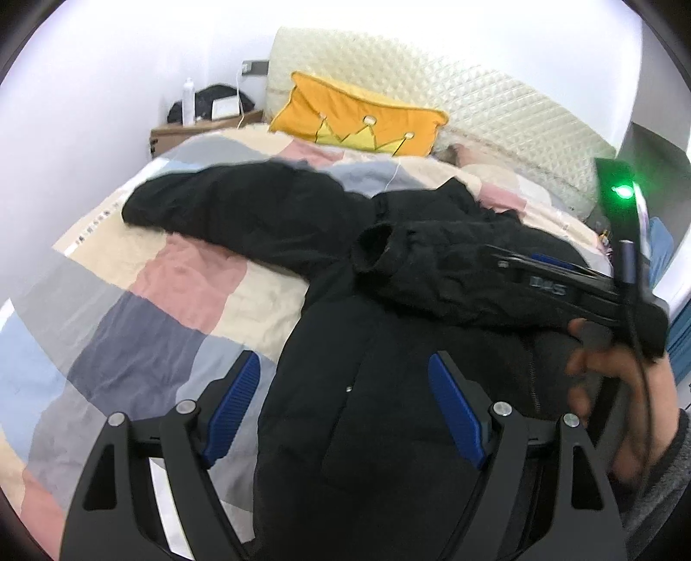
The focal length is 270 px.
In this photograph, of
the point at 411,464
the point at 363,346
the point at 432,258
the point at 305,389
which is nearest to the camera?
the point at 411,464

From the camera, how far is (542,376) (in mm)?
228

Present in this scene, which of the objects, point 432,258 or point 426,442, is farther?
point 432,258

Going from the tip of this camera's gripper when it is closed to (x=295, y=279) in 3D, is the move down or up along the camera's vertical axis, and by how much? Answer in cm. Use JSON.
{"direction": "up", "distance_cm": 4.2}

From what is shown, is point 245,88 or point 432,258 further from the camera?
point 245,88

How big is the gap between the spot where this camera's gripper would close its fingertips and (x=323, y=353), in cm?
10.6

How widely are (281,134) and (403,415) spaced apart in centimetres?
88.2

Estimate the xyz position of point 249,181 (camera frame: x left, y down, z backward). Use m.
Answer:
(0.143, -0.159, -0.371)

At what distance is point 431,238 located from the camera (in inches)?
12.48

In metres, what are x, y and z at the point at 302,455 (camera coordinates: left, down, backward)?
(0.029, 0.121, -0.158)

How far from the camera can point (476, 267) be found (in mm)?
290

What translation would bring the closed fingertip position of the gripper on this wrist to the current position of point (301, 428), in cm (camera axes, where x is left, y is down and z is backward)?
(3.1, 7.3, -4.6)

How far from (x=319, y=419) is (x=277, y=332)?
131mm

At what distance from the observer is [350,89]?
2.696 ft

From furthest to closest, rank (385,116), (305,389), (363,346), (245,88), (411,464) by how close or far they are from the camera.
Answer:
1. (245,88)
2. (385,116)
3. (363,346)
4. (305,389)
5. (411,464)

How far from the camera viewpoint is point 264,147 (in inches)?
26.90

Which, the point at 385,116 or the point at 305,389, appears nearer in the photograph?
the point at 305,389

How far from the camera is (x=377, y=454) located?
0.553 feet

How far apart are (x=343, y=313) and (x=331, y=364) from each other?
0.206ft

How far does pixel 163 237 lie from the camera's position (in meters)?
0.371

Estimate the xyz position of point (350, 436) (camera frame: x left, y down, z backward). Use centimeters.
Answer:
(-0.6, 11.5, -17.7)

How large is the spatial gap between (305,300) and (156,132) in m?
1.182

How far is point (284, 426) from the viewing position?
7.00 inches

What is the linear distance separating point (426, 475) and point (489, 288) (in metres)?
0.218

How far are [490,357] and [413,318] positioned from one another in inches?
3.85

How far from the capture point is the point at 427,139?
818mm

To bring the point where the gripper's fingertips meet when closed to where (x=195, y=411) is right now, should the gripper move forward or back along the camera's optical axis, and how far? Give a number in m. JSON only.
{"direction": "back", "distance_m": 0.064}
